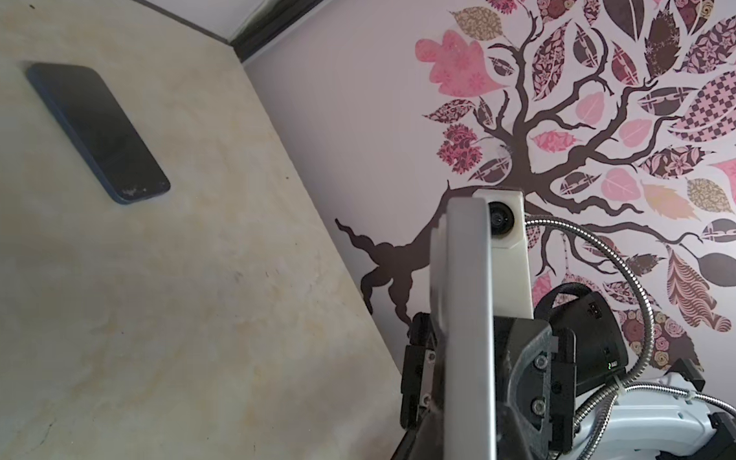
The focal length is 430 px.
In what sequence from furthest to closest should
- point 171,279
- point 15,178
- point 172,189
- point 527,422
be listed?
point 172,189
point 171,279
point 15,178
point 527,422

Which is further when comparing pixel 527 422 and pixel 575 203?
pixel 575 203

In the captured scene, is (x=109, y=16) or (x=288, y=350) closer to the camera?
(x=288, y=350)

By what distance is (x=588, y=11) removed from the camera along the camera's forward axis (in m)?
0.67

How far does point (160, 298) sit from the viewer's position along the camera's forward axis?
0.47 meters

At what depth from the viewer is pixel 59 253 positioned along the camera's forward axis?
16.52 inches

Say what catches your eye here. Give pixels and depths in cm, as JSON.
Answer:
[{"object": "phone", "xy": [467, 358], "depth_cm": 6.5}]

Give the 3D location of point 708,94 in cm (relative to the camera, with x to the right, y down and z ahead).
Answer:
(56.2, -20.8, 60.3)

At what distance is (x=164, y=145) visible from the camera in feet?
1.91

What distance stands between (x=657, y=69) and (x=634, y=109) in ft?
0.24

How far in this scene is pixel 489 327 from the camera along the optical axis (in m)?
0.07

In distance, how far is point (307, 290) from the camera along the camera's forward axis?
67.0cm

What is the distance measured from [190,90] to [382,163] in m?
0.33

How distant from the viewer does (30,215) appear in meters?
0.42

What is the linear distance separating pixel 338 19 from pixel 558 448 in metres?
0.81

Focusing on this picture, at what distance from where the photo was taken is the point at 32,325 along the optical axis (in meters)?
0.38

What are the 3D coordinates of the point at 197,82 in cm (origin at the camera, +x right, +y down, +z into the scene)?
(-24.4, -21.0, 70.7)

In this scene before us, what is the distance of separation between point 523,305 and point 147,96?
1.765ft
